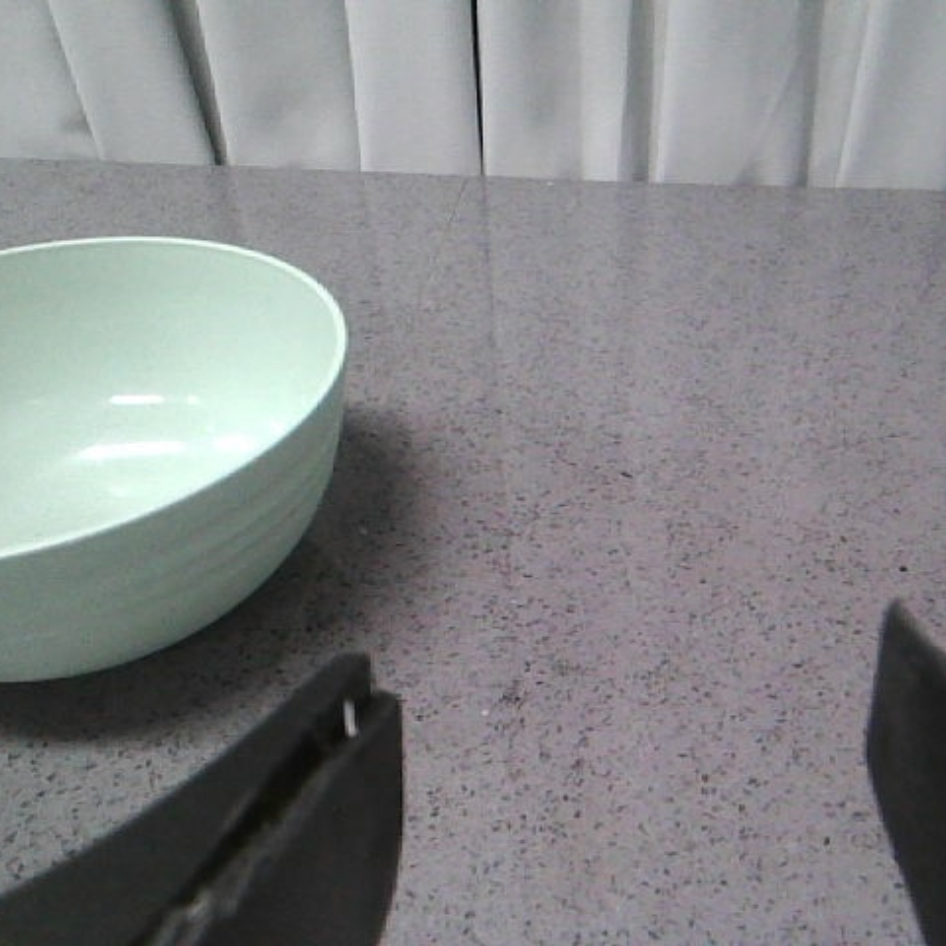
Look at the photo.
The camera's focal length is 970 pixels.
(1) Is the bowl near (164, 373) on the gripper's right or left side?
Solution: Left.
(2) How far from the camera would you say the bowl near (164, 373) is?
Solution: Approx. 42.3 centimetres.
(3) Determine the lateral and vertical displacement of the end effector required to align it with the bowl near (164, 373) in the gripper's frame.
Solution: Left: 19.8 centimetres / down: 4.6 centimetres.
